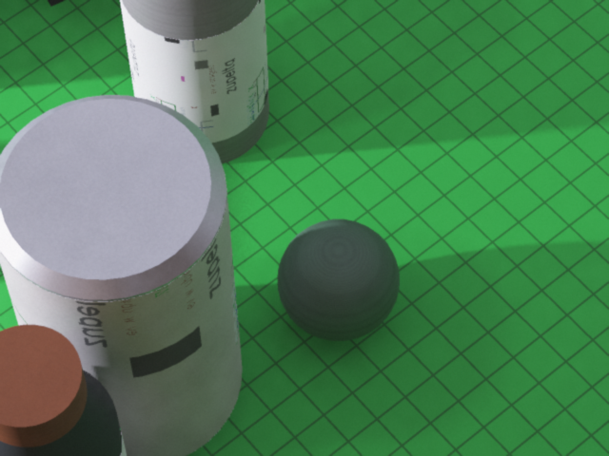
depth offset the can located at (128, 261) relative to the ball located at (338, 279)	-3.7 in
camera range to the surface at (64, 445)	20.6 in
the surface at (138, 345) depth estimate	21.5 in
